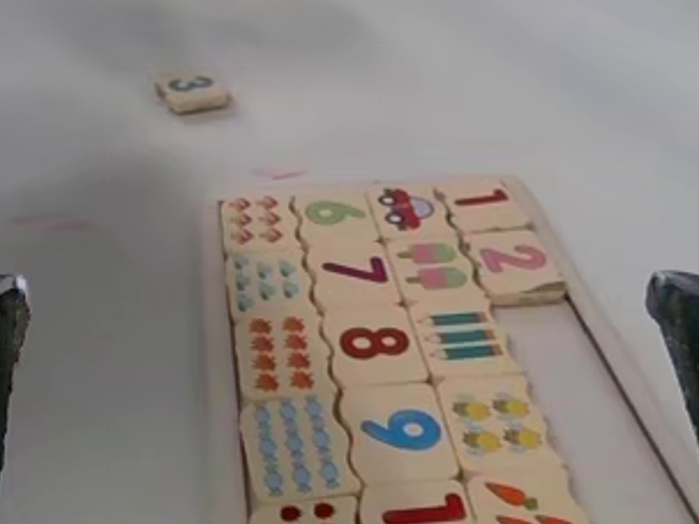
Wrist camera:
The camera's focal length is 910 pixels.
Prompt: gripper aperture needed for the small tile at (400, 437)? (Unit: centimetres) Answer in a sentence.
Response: The span of the small tile at (400, 437) from edge to edge is 2.5 cm.

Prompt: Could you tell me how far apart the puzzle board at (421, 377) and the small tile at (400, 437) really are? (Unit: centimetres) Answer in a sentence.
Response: The real-world distance between the puzzle board at (421, 377) and the small tile at (400, 437) is approximately 2.6 cm.

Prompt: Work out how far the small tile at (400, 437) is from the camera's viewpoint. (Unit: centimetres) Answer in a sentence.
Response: Seen from the camera, the small tile at (400, 437) lies at a depth of 24.5 cm.

